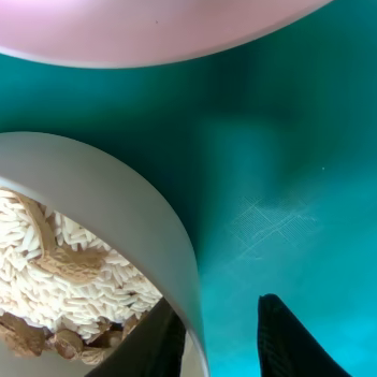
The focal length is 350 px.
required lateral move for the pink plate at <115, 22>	Left.
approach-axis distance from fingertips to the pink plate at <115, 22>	22mm.
